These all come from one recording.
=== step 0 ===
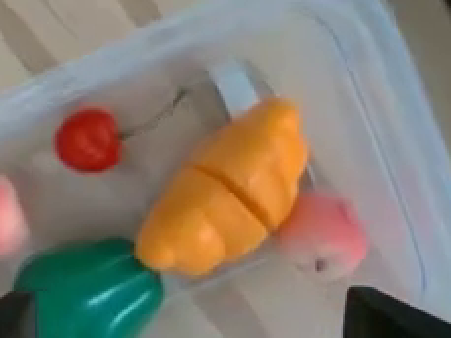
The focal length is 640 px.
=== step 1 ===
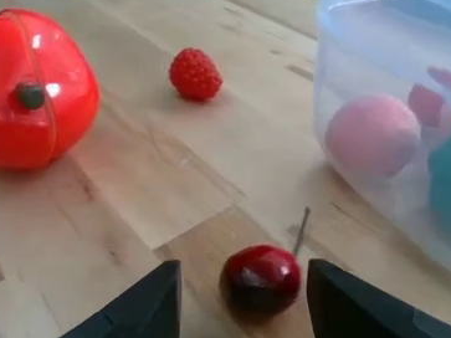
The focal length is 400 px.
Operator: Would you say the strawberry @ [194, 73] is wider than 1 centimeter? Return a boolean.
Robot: True
